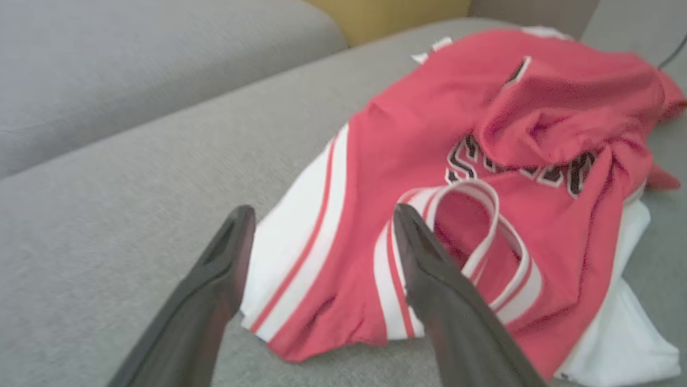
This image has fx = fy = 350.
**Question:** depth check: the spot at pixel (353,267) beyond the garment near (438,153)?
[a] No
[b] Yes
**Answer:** a

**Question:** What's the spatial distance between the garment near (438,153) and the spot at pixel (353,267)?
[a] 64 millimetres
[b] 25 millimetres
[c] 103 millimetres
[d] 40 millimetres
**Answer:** c

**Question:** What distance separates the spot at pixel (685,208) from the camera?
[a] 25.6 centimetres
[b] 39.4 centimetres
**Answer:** a

